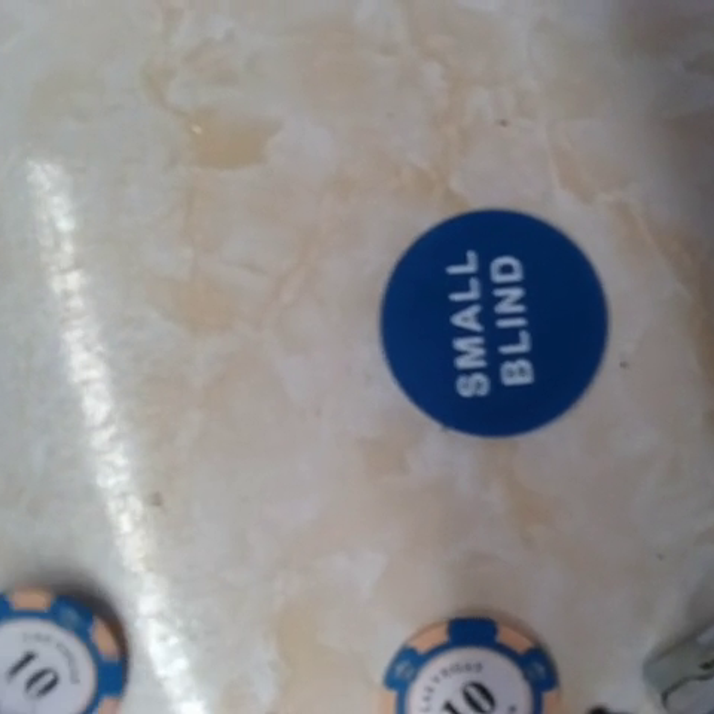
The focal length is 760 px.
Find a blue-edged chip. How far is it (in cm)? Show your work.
Position in the image: (466, 665)
Endpoints: (390, 665), (554, 665)
Apparent size = 554 - 390 = 164 px
Actual size ≈ 3.6 cm
Distance = focal length * actual size / apparent size = 760 * 3.6 / 164 = 16.7 cm
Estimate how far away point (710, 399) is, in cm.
16.5
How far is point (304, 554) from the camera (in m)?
0.160
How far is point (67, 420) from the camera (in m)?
0.159
